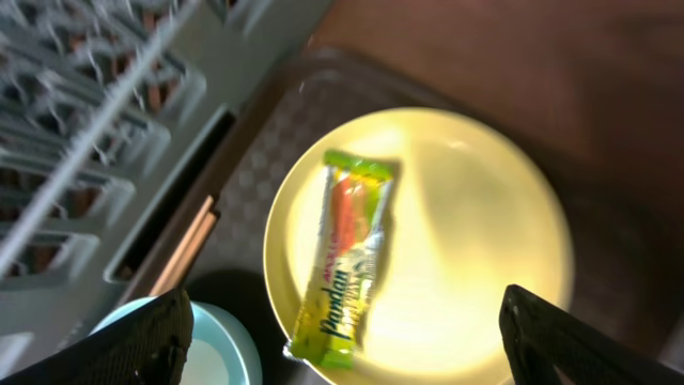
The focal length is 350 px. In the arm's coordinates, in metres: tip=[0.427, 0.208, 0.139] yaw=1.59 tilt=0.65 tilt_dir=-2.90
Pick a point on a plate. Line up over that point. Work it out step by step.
Plate: at (478, 240)
Going straight down, the gripper lands at: (374, 284)
Gap right in the picture ≈ 0.069 m
Gap up in the picture ≈ 0.029 m
Picture right, in the arm's axes = (cos(yaw), sin(yaw)) = (cos(1.59), sin(1.59)) = (-0.019, 1.000)
Picture up, in the arm's axes = (-sin(yaw), cos(yaw)) = (-1.000, -0.019)
Move = gap right · picture right + gap up · picture up = 0.069 · (-0.019, 1.000) + 0.029 · (-1.000, -0.019) = (-0.030, 0.068) m
New position = tip + move = (0.427, 0.208) + (-0.030, 0.068) = (0.397, 0.276) m
Length of the move = √((-0.030)² + 0.068²) = 0.074 m
Already lined up (within 0.02 m)? 0.074 ≥ 0.02, so no
